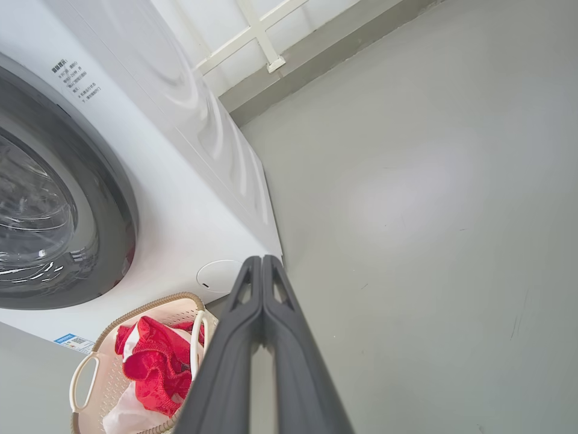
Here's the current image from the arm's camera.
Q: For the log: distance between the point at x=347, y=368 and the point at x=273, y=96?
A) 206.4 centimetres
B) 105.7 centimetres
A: B
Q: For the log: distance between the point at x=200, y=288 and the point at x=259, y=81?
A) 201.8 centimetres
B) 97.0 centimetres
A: B
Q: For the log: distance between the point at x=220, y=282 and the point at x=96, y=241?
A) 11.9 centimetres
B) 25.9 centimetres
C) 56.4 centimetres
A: B
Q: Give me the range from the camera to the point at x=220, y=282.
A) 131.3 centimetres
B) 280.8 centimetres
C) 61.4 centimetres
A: C
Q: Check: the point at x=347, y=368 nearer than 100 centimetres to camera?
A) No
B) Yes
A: B
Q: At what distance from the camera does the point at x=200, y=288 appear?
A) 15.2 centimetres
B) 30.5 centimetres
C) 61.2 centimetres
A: C
